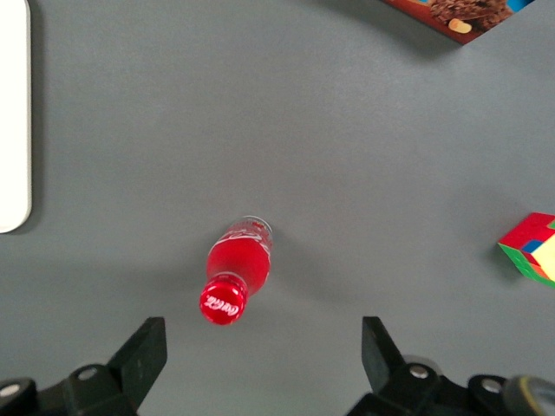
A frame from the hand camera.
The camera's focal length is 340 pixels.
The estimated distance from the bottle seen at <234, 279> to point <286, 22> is 29 cm.
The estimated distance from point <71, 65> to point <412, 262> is 44 cm.
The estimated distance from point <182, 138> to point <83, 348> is 28 cm.
